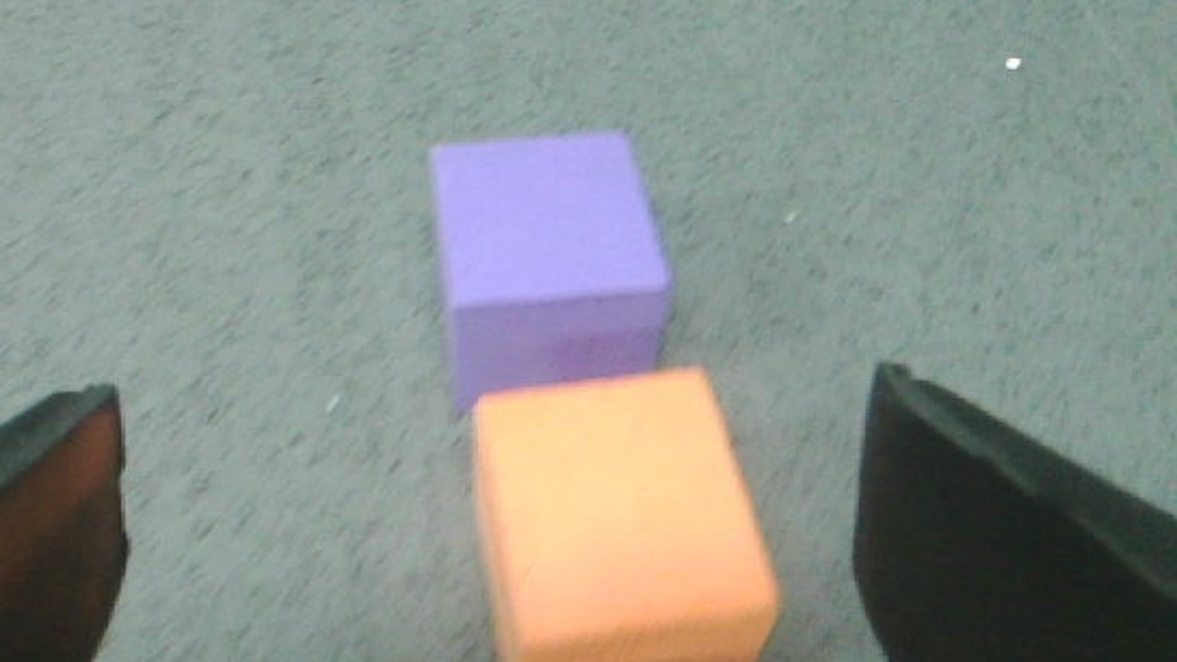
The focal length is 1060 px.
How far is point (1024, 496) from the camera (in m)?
0.08
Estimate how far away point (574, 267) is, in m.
0.29
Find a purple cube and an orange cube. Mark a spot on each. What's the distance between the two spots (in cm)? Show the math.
Purple cube: at (554, 267), depth ≈ 29.0 cm
Orange cube: at (626, 557), depth ≈ 23.7 cm
Offset across the image ≈ 6.3 cm
Depth offset = 29.0 - 23.7 = 5.3 cm
Distance = sqrt(offset across the image^2 + depth offset^2) = sqrt(6.3^2 + 5.3^2) = 8.2 cm
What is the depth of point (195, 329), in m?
0.35
